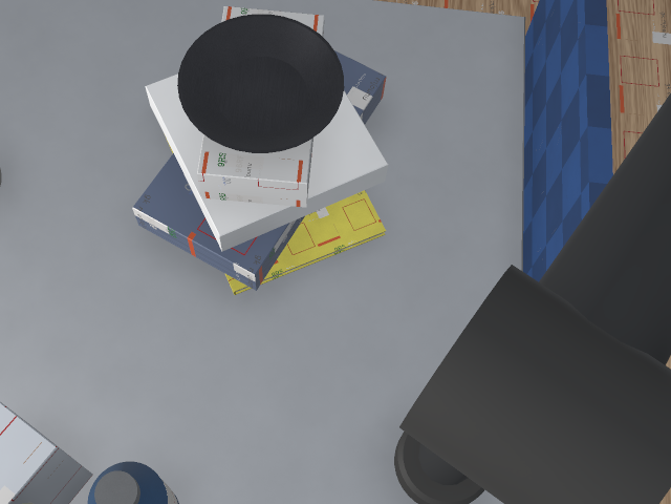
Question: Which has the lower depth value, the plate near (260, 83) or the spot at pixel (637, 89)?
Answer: plate near (260, 83)

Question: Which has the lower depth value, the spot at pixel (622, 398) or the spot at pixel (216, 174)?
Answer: spot at pixel (622, 398)

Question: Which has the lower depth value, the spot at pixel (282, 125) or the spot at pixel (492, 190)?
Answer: spot at pixel (282, 125)

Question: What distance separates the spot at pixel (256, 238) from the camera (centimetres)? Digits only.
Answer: 78.7

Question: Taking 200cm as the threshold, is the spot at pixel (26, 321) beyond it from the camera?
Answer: No.

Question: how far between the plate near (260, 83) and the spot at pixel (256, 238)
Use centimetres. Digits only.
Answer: 14.1

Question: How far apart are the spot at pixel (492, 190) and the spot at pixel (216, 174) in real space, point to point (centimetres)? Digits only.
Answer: 30.3

